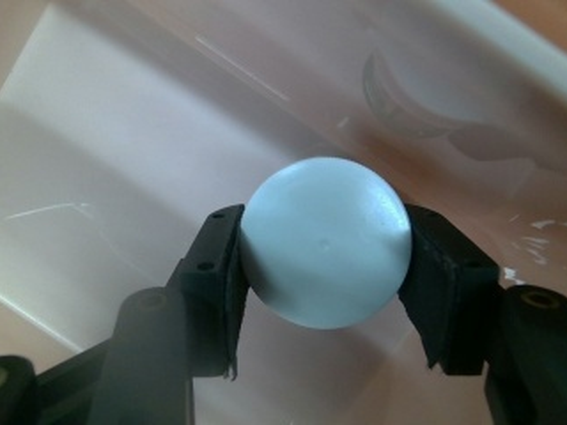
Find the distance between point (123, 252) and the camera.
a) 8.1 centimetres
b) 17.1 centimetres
b
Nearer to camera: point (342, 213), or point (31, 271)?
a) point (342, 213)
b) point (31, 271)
a
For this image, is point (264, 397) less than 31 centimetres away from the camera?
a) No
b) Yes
b
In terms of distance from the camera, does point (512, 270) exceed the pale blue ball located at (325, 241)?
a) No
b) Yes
b
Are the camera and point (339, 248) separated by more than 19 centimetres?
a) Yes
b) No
b
